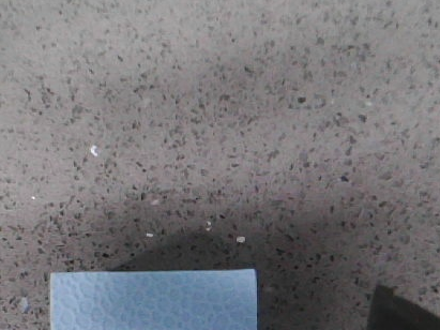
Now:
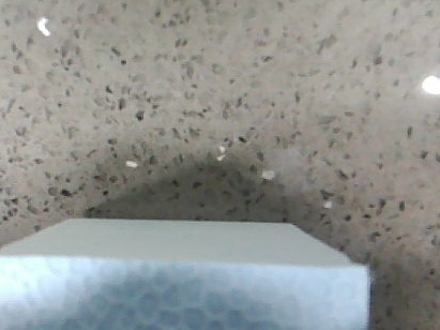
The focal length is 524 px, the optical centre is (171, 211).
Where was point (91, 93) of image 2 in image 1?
[123, 190]
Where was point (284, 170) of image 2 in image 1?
[251, 236]
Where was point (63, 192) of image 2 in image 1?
[104, 255]
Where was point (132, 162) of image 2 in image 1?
[149, 233]
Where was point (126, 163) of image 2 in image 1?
[146, 234]
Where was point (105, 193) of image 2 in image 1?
[132, 254]
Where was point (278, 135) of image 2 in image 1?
[246, 213]
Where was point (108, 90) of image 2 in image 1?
[134, 188]
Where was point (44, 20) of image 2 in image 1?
[94, 147]
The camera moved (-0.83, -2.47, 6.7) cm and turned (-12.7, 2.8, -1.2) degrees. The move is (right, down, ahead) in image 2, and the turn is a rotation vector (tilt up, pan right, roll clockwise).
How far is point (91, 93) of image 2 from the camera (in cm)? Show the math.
Same point in image 1: (123, 190)
Lens distortion: small
Corrected for the turn = (123, 190) rotated by (12.7, -2.8, 1.2) degrees = (97, 69)
Shift in y = 69 - 93 = -24 px
Pixels from centre = 69 - 211 = -142 px
Depth = (focal length · move down - pixels from centre · move ahead) / shift = (524 · (-2.47) - (-142) · 6.7) / (-24) = (-1294.28 - (-951.4)) / (-24) = -342.88 / (-24) = 14.3 cm
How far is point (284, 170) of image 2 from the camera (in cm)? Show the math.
Same point in image 1: (251, 236)
Lens distortion: small
Corrected for the turn = (251, 236) rotated by (12.7, -2.8, 1.2) degrees = (226, 121)
Shift in x = 226 - 284 = -58 px
Pixels from centre = 226 - 171 = 55 px
Depth = (focal length · move right - pixels from centre · move ahead) / shift = (524 · (-0.83) - 55 · 6.7) / (-58) = (-434.92 - 368.5) / (-58) = -803.42 / (-58) = 13.9 cm
